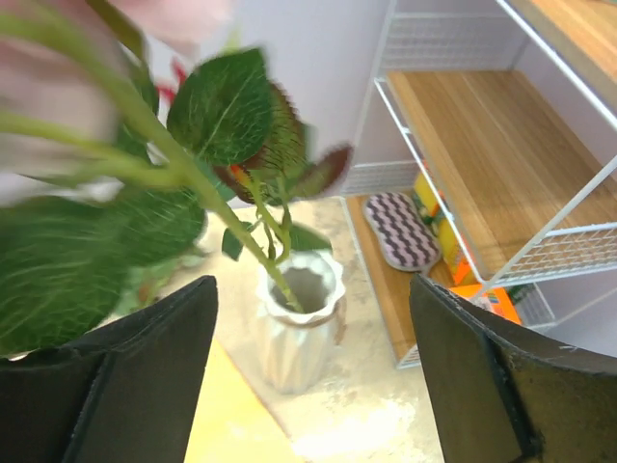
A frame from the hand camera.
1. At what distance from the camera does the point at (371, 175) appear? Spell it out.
Twenty-five inches
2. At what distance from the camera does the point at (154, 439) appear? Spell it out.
Four inches
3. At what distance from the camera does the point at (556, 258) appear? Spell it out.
Thirteen inches
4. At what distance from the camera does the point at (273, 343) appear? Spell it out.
Thirteen inches
